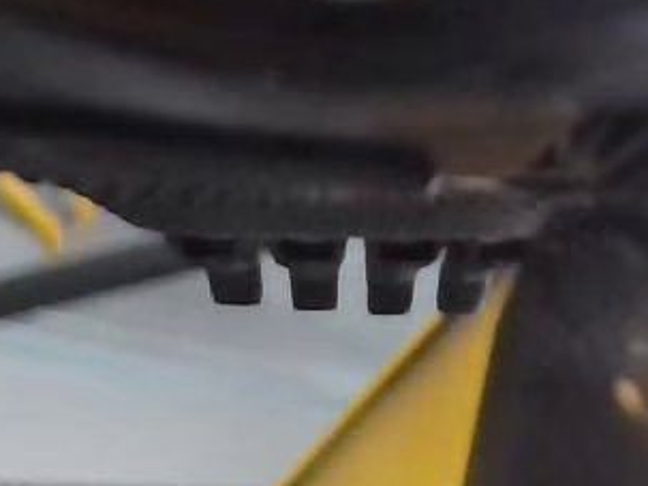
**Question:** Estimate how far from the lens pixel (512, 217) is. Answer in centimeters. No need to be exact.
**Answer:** Approx. 6 cm.

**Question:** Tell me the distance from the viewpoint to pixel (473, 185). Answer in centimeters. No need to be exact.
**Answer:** Approx. 5 cm.

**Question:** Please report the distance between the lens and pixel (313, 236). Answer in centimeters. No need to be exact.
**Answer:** Approx. 7 cm.

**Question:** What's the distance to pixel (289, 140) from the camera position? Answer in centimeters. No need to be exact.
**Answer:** Approx. 5 cm.

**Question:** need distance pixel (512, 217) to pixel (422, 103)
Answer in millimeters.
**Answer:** Approx. 16 mm.

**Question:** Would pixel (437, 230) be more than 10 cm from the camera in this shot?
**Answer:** No.

